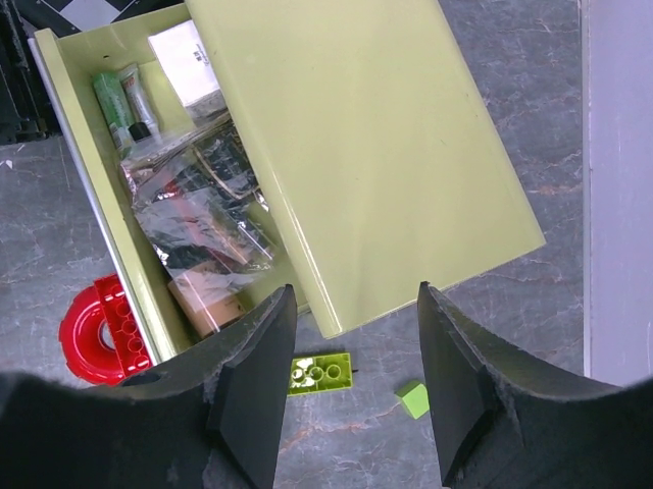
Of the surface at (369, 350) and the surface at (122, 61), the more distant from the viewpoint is the surface at (369, 350).
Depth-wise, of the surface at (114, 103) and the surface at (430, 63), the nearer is the surface at (430, 63).
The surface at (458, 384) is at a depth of 3.4 in.
